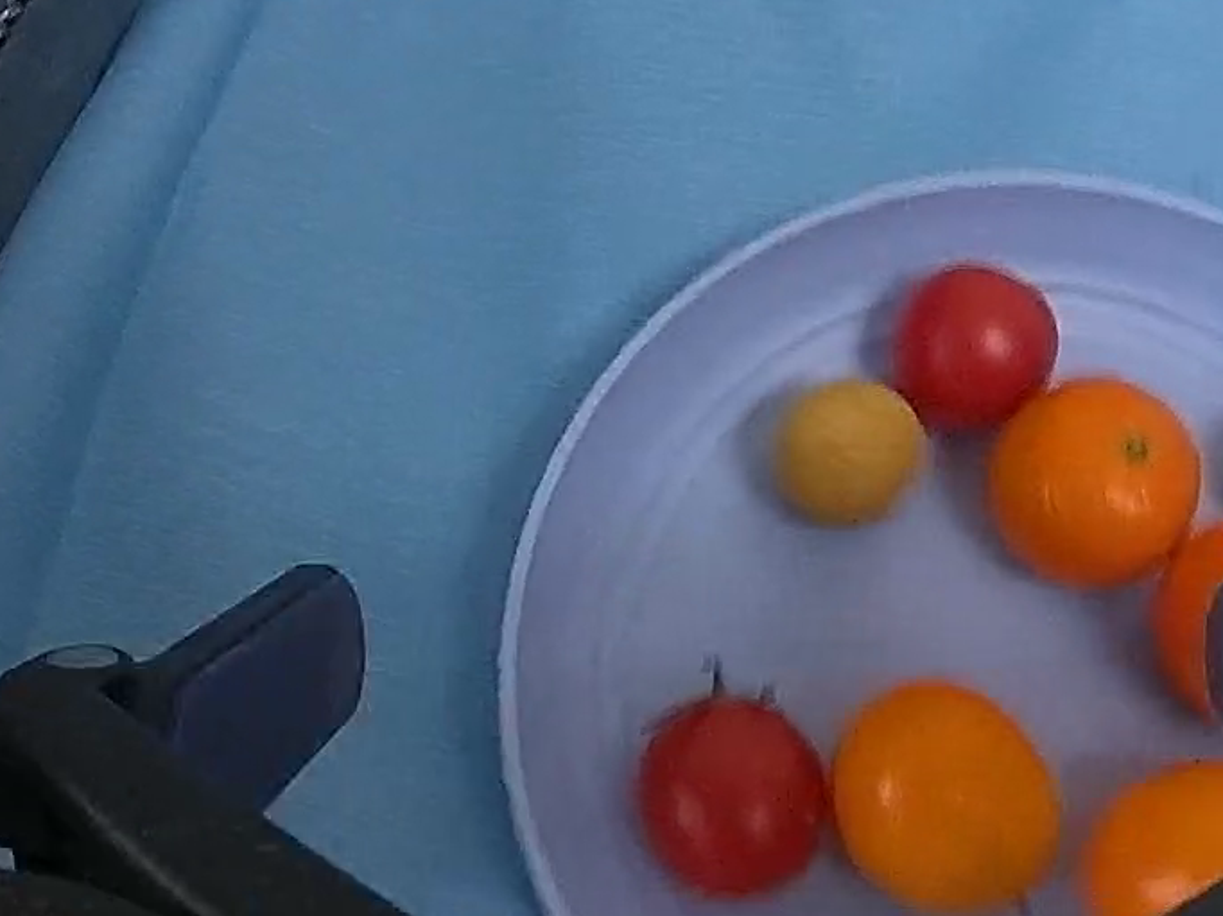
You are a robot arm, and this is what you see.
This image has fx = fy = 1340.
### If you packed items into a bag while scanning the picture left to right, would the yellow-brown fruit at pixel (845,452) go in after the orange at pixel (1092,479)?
no

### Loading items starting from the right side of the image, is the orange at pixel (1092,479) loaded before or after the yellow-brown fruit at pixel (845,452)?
before

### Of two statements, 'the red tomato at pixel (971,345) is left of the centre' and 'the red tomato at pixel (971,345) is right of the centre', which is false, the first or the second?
the first

